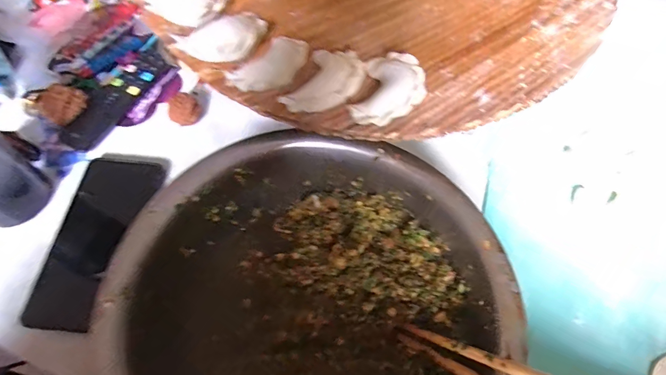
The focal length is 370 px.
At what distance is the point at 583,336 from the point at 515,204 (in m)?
0.134

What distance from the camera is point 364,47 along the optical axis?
28.4 cm

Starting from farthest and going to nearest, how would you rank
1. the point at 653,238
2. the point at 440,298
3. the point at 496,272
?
1. the point at 653,238
2. the point at 440,298
3. the point at 496,272

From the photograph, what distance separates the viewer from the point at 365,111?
0.247 meters

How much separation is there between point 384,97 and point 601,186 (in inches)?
12.00

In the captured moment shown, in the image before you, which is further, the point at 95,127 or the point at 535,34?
the point at 95,127

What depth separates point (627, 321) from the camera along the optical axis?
1.118ft

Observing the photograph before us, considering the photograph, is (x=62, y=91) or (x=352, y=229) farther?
(x=62, y=91)

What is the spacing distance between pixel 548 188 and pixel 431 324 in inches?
8.67

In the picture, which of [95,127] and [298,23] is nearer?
[298,23]

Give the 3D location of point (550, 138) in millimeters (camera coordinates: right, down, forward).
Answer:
(252, -57, 425)

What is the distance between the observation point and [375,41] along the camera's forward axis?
0.943 feet

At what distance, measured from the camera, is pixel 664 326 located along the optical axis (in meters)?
0.339

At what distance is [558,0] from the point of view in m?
0.315

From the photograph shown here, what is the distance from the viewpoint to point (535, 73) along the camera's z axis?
281 mm

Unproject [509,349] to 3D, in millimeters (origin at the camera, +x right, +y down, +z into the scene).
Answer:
(114, 104, 236)

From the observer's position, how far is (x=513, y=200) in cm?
39.0

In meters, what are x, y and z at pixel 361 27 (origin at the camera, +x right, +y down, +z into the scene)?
(0.023, -0.128, 0.295)

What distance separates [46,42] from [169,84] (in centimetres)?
15.2

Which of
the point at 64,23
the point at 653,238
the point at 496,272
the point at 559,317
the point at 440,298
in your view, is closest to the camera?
the point at 496,272

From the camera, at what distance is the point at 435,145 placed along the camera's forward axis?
42.0 cm

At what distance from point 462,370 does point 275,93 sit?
0.743ft

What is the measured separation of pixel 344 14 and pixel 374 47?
4.4 centimetres
